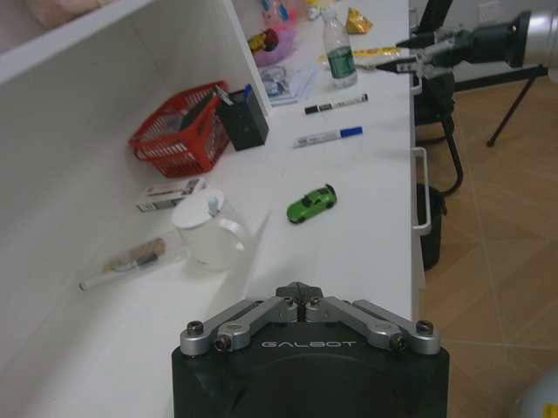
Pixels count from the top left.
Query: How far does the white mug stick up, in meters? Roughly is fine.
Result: around 0.11 metres
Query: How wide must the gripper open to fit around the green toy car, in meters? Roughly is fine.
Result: around 0.04 metres
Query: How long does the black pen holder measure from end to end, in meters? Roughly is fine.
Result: around 0.13 metres
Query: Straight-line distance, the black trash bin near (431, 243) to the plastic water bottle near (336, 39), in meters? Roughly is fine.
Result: around 0.73 metres
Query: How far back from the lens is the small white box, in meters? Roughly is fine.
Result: around 0.69 metres
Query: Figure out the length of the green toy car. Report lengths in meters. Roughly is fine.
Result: around 0.08 metres
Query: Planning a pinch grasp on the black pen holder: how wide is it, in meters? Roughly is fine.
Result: around 0.09 metres
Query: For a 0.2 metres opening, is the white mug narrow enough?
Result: yes
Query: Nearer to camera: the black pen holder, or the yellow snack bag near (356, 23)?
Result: the black pen holder
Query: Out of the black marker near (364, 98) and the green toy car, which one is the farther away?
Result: the black marker
